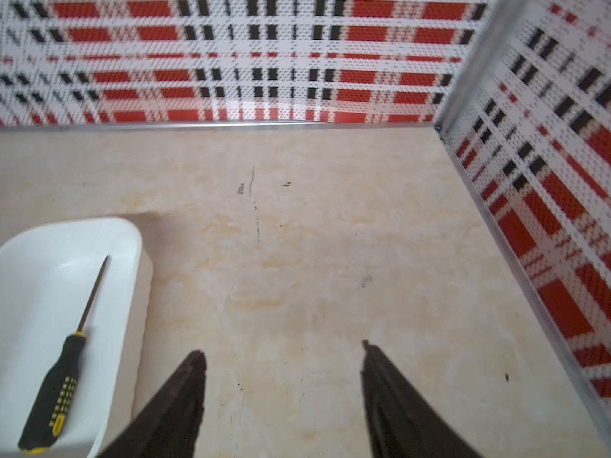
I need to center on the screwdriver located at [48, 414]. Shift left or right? left
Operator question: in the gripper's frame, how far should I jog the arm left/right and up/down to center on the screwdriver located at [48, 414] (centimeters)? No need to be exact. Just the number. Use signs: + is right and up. (-21, -16)
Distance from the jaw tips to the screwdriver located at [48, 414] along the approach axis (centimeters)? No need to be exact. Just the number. 8
